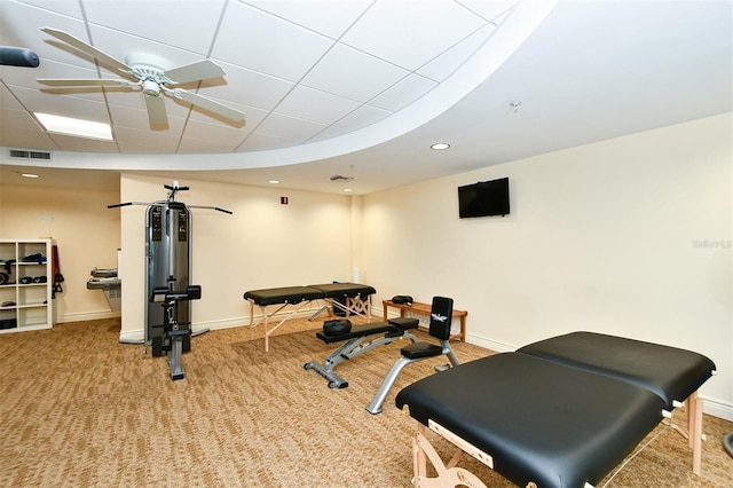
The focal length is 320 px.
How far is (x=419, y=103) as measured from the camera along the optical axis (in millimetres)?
2611

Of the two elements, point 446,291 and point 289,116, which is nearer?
point 289,116

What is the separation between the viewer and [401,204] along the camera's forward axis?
17.5ft

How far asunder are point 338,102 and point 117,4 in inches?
58.0

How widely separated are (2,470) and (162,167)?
3.32 metres

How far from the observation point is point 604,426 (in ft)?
3.78

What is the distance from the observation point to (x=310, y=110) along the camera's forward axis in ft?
9.36

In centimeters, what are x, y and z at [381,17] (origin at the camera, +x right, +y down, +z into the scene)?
(8, -118, 170)

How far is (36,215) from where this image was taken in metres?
5.19

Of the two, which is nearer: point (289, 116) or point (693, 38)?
point (693, 38)

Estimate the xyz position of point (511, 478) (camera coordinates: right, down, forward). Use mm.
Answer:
(461, 746, 1032)

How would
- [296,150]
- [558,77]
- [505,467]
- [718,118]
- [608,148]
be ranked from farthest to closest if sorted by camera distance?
[296,150] → [608,148] → [718,118] → [558,77] → [505,467]

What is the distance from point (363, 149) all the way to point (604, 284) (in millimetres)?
2621

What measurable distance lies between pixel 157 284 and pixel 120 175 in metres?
1.59

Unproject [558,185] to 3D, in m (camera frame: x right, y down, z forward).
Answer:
(1.97, -0.61, 3.33)

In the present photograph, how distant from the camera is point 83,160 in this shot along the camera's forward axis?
4039 millimetres

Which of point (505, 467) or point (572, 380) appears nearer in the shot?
point (505, 467)

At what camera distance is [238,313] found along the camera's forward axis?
514 centimetres

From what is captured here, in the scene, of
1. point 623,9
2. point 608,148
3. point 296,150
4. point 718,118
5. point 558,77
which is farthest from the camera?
point 296,150

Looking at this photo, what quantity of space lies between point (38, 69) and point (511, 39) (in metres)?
2.98

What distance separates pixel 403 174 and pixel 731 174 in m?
3.01

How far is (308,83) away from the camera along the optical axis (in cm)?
237

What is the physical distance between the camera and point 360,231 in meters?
6.31
